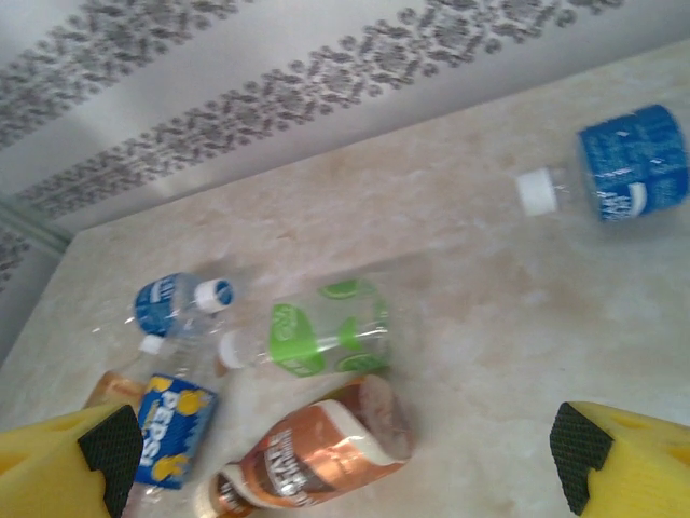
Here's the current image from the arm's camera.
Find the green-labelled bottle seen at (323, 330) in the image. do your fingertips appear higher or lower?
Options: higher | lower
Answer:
lower
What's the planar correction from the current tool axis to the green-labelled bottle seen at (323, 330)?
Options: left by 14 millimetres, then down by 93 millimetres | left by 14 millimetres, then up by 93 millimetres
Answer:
left by 14 millimetres, then down by 93 millimetres
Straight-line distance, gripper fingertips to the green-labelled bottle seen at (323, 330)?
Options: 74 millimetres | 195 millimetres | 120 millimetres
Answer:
195 millimetres
